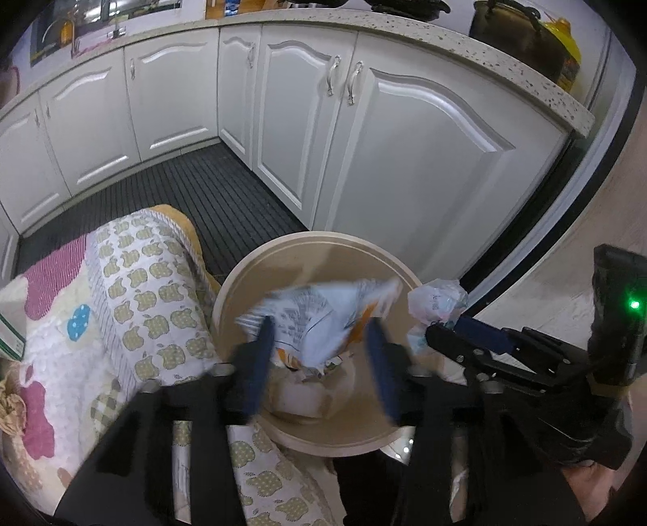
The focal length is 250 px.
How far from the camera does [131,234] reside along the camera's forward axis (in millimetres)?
196

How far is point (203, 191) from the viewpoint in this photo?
3.276ft

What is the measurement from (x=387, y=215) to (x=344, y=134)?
0.740ft

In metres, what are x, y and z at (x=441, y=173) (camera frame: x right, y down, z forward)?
(0.225, -0.170, 0.403)

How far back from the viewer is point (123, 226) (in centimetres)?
19.9

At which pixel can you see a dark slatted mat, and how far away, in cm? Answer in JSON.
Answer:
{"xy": [194, 190], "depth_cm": 99.4}

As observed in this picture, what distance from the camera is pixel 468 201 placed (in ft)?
1.257

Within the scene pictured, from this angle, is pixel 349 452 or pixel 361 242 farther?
pixel 361 242

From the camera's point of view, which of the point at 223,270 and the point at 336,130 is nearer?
the point at 336,130

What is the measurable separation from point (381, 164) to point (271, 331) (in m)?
0.493

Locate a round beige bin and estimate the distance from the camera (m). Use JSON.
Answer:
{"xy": [307, 242], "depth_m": 0.322}

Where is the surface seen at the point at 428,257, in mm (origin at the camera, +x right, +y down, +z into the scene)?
(239, -17, 519)

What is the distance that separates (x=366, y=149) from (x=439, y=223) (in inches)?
9.06

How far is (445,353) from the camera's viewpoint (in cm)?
15.1

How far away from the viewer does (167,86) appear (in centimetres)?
79.1

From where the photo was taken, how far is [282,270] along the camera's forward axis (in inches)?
13.12

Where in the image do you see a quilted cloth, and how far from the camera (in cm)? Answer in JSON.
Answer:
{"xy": [134, 291], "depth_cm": 16.4}

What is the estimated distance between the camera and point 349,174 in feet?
1.966

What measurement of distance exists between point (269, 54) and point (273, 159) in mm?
401

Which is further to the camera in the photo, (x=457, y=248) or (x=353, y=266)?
(x=457, y=248)
